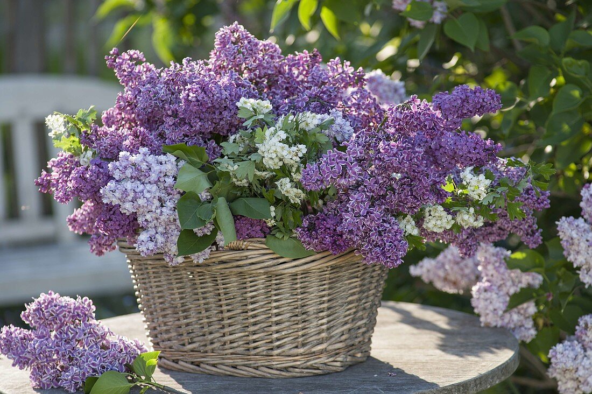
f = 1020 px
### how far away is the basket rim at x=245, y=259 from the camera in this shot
142.5 cm

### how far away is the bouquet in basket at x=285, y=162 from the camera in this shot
136.6 cm

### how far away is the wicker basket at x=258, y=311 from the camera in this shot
146.3 cm

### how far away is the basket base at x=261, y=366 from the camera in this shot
150.5 cm

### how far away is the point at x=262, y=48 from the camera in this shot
153.6 cm

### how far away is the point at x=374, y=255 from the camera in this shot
133.8 cm

